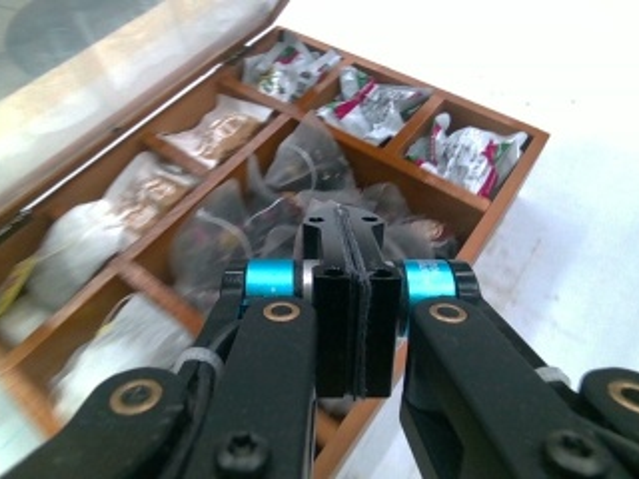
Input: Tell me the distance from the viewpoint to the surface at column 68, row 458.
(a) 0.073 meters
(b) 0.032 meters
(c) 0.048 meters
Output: c
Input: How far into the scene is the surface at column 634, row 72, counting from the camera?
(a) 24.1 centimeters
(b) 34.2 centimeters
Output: b
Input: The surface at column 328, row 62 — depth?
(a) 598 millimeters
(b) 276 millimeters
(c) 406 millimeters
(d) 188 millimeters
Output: b
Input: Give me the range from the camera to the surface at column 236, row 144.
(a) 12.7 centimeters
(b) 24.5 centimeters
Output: b
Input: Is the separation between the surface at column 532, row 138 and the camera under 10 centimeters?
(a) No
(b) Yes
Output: a
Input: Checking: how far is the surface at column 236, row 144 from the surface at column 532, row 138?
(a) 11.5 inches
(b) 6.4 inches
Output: b
